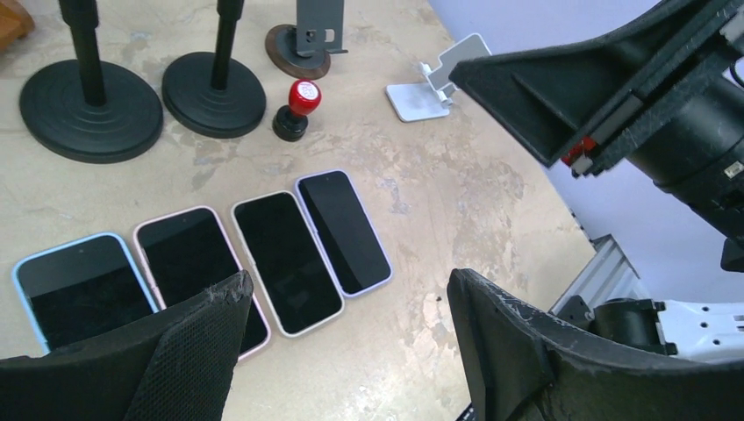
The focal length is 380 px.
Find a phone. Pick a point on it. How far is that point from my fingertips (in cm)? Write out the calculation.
Where the fingertips would meet: at (357, 277), depth ≈ 14.8 cm
Phone: at (305, 302), depth ≈ 38.6 cm
Ahead = object depth - fingertip depth = 38.6 - 14.8 = 23.8 cm
Right of the fingertips ≈ -6.6 cm
Down from the fingertips ≈ 6.5 cm
Total distance = √(ahead² + right² + down²) = √(23.8² + (-6.6)² + 6.5²) = 25.5 cm
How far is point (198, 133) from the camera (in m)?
0.412
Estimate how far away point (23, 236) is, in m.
0.305
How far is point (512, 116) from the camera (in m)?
0.214
